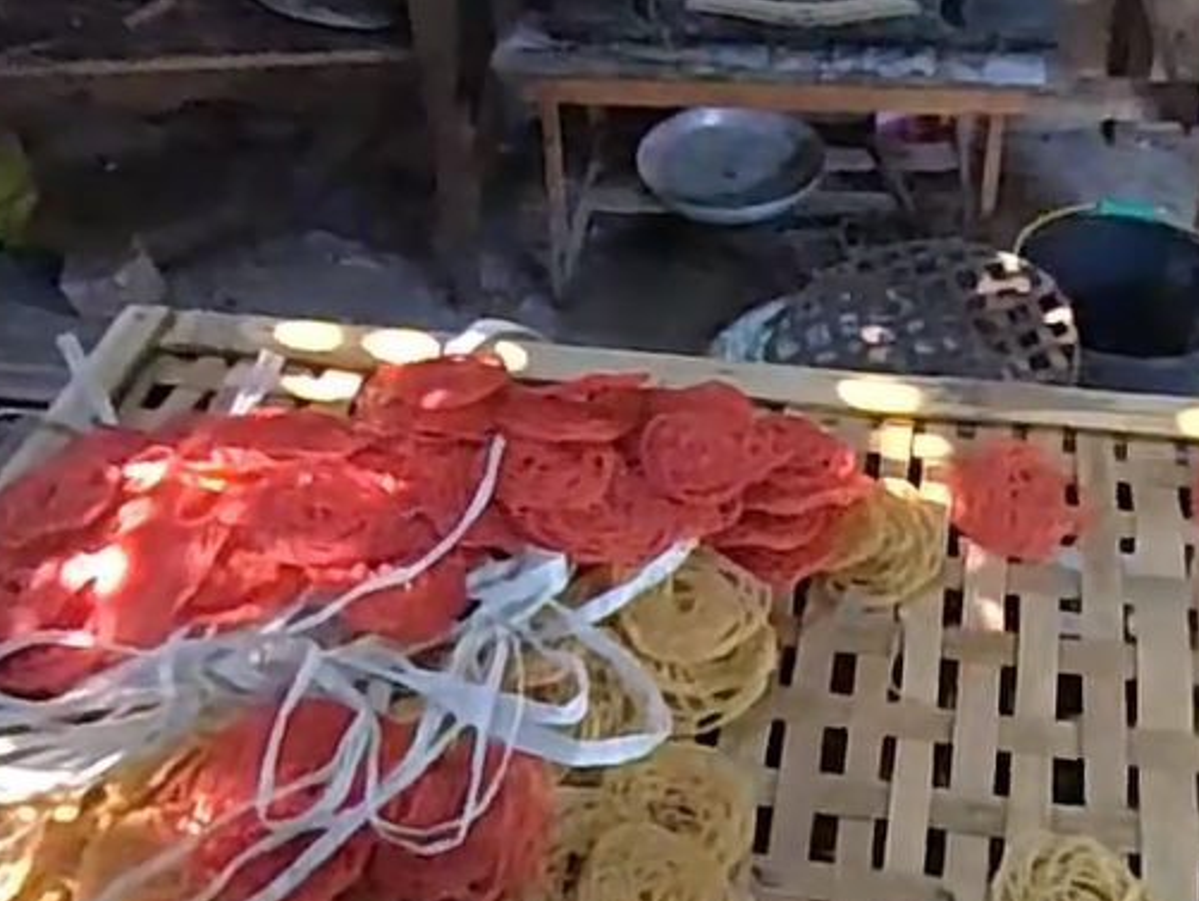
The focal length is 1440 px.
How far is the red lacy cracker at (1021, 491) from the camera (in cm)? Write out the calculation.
Edges: (950, 508), (1078, 508)
Real size ≈ 6.5 cm
Size in the image = 1078 - 950 = 128 px
Distance from the camera = focal length · real size / size in the image = 1440 · 6.5 / 128 = 73.1 cm
